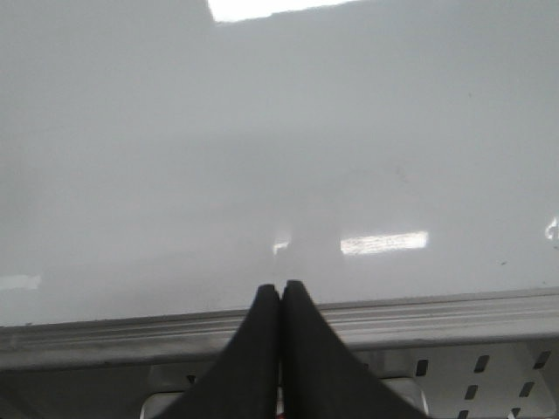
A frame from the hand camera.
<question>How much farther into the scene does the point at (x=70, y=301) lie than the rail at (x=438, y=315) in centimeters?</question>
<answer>2.7 centimetres.</answer>
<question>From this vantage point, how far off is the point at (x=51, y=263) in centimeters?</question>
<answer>19.9 centimetres.</answer>
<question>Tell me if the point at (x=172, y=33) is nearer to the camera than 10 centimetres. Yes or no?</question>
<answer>No.</answer>
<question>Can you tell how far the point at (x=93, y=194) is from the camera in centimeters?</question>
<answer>19.7 centimetres.</answer>
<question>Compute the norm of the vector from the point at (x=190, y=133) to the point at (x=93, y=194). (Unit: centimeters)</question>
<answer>5.3 centimetres.</answer>
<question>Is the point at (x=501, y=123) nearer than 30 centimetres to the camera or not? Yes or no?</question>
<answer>Yes.</answer>
